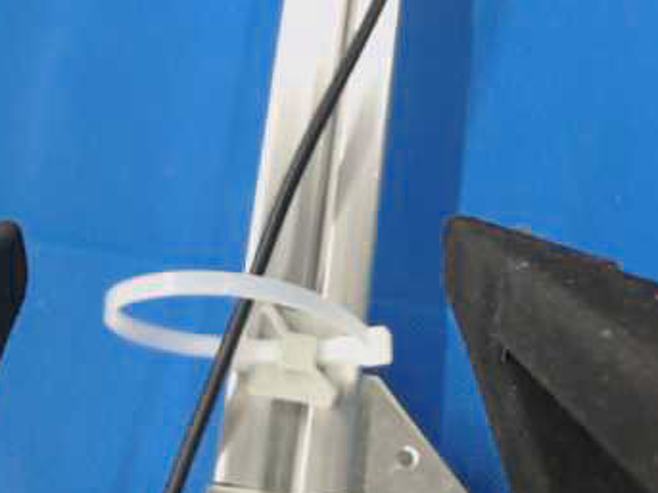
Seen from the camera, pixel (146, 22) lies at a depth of 343 mm.
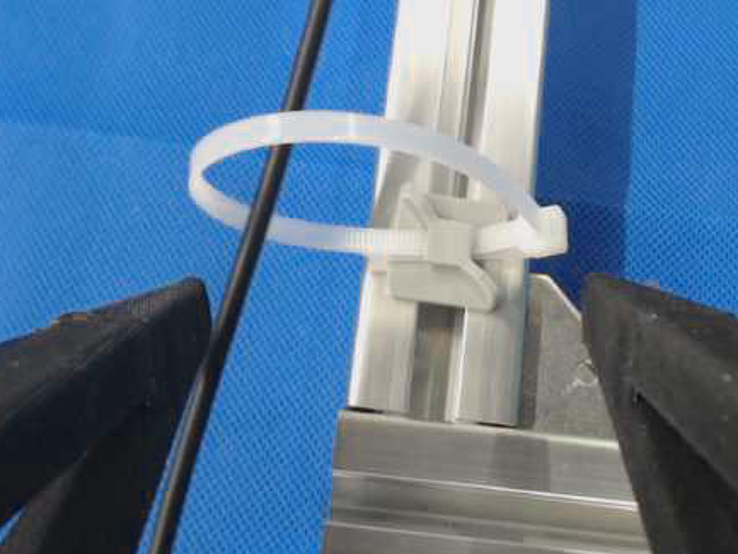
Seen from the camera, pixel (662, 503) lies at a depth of 127 mm.
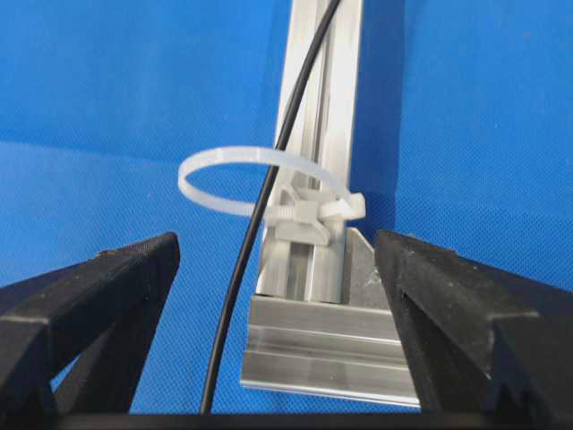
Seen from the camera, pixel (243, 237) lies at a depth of 239 mm.
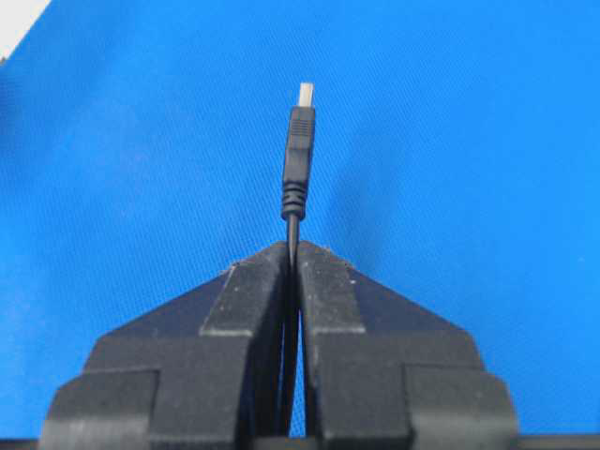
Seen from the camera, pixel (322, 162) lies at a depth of 220 mm.
